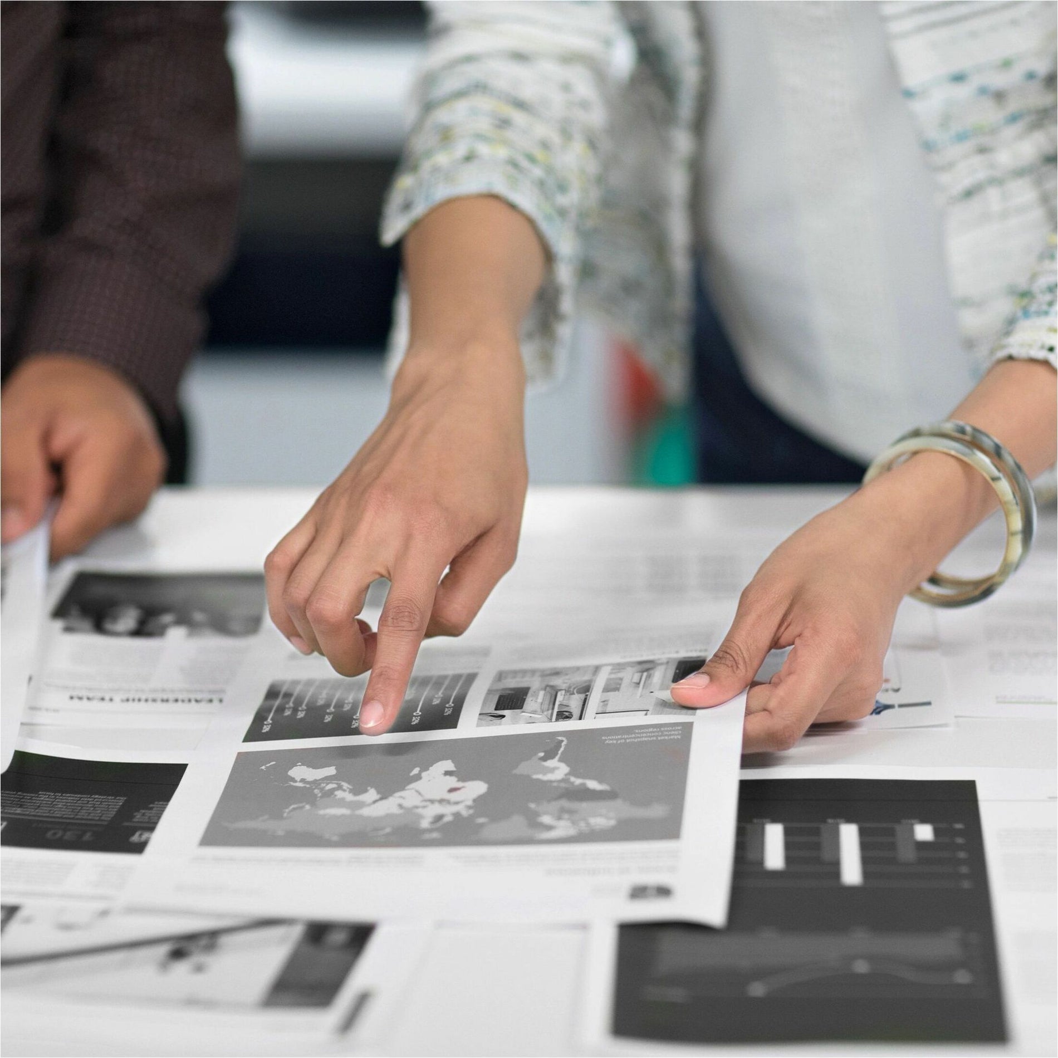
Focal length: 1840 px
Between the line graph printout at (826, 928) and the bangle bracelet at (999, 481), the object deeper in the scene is the bangle bracelet.
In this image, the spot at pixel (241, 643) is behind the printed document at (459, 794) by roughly 14.7 cm.
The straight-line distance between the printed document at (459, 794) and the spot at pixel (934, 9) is 41.3 cm.
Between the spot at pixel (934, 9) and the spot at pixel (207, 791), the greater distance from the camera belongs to the spot at pixel (934, 9).
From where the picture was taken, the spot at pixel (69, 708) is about 76.9 cm away.
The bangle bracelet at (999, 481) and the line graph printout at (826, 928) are 21.8 cm apart.
